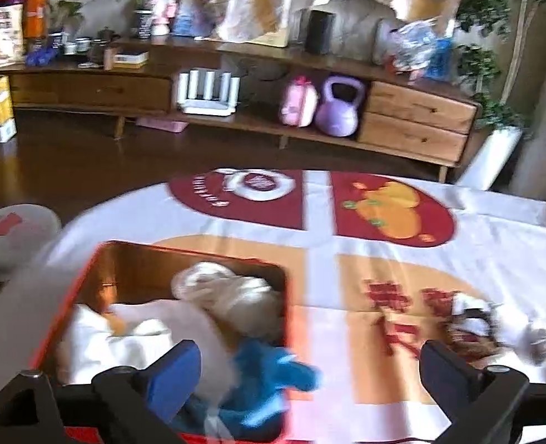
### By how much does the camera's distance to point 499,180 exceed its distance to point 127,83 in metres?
0.3

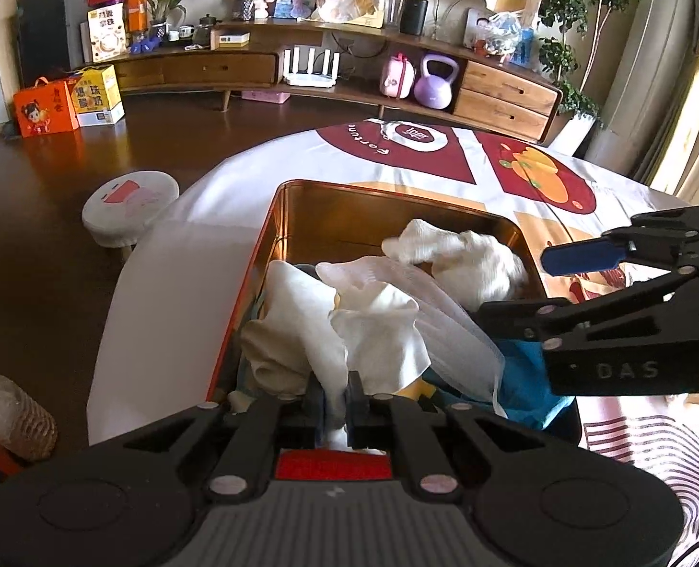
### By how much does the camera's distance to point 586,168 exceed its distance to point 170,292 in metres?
0.3

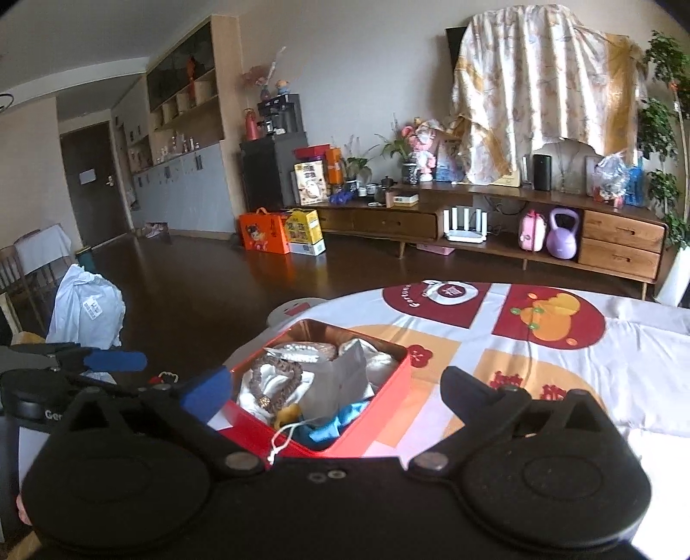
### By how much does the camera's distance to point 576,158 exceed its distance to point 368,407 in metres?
1.1

